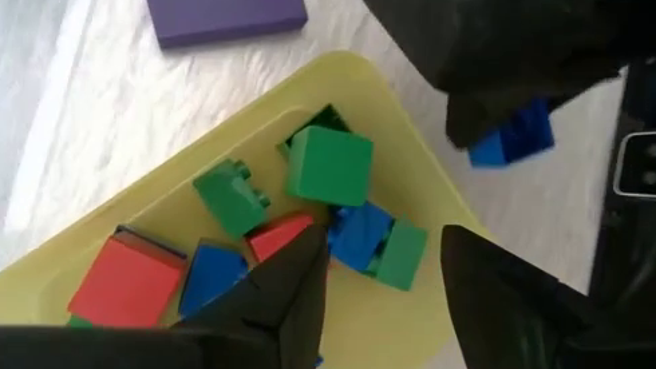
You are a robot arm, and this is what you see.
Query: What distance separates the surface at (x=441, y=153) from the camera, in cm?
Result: 26.3 centimetres, roughly.
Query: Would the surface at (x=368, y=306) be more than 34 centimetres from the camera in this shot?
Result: no
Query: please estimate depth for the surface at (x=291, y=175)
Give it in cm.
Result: I'd say 19.8 centimetres.
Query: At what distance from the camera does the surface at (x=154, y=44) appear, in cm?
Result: The depth is 21.6 centimetres.
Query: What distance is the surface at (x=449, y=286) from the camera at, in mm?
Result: I'd say 97 millimetres.
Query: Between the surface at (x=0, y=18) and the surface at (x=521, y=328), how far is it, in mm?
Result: Roughly 243 millimetres.
